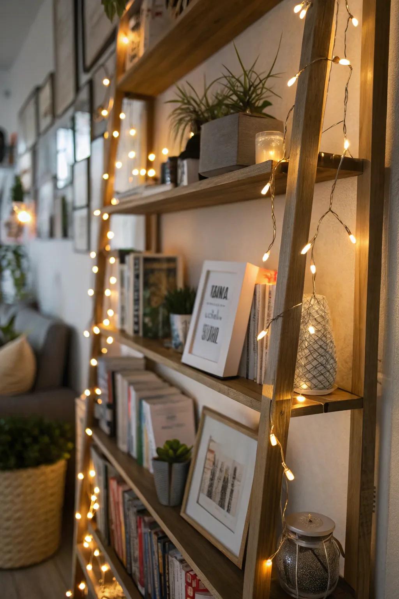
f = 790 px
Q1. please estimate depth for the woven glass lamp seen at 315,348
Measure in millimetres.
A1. 1432

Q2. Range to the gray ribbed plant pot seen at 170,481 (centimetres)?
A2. 181.5

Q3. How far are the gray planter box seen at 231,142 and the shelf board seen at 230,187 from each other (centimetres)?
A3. 9.5

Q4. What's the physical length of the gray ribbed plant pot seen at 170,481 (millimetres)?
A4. 99

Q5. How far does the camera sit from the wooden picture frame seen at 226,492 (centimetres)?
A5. 167.6

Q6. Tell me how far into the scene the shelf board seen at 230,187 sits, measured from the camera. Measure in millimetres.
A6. 1589

